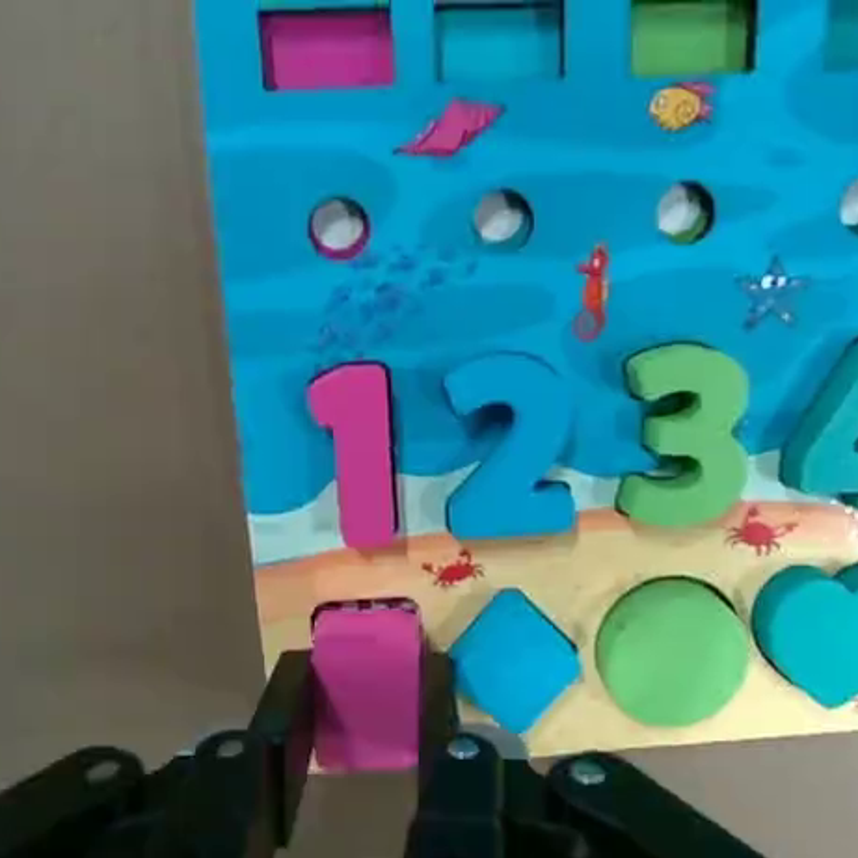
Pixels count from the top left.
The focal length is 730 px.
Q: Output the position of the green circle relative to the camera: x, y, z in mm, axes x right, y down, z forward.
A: (60, 44, 166)
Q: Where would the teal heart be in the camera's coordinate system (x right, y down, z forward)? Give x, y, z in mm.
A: (99, 41, 166)
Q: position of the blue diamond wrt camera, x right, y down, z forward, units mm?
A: (24, 45, 165)
